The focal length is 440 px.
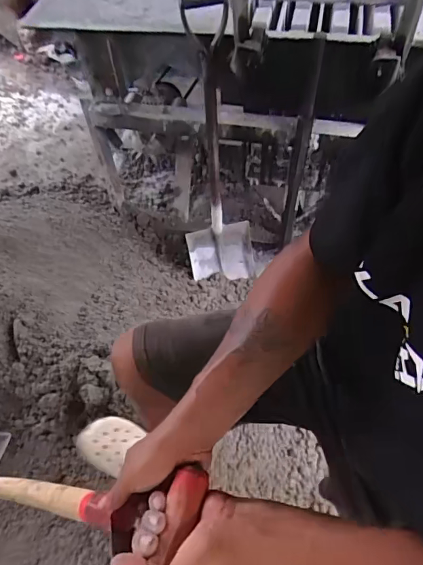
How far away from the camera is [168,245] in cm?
170.7

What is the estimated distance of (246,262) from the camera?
5.356 ft

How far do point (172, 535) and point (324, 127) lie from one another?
1118 millimetres

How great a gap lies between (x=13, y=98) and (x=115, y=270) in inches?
58.08

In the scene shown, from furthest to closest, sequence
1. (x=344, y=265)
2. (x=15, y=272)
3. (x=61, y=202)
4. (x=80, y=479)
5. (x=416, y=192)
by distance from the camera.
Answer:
(x=61, y=202) → (x=15, y=272) → (x=80, y=479) → (x=344, y=265) → (x=416, y=192)

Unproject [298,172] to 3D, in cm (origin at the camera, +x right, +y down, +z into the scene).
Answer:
(27.7, -35.1, 138.5)

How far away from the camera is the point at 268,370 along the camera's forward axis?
0.420 meters

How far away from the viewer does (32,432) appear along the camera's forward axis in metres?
1.024

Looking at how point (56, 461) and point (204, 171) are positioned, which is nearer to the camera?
point (56, 461)

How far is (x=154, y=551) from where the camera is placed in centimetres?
37.3

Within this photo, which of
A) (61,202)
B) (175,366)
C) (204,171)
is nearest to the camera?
(175,366)

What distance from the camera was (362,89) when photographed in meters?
1.198

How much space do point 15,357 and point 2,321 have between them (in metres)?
0.096

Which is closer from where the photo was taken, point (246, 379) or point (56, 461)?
point (246, 379)

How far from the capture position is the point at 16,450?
103.2 centimetres

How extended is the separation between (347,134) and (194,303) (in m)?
0.698

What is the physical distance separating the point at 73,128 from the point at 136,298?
1271 mm

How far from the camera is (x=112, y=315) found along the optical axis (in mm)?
1246

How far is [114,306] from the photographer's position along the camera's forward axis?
129.1 cm

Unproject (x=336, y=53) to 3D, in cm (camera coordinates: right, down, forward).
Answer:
(29.9, -54.8, 103.6)

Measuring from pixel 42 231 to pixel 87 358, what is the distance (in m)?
0.624

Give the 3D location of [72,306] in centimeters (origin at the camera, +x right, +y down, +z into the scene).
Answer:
(-39.3, 6.7, 123.2)

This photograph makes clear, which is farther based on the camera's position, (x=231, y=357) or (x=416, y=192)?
(x=231, y=357)
